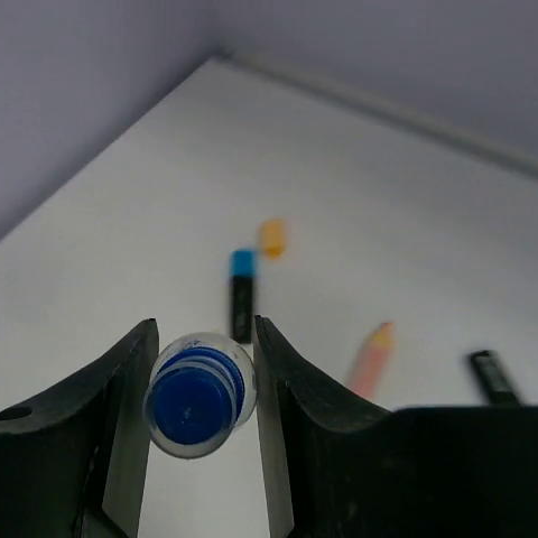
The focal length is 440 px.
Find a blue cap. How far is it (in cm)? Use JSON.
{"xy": [193, 402], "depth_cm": 10.9}
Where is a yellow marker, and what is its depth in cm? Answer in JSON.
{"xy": [378, 348], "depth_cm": 39.8}
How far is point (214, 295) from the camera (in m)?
0.47
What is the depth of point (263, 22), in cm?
62.8
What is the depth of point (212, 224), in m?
0.52
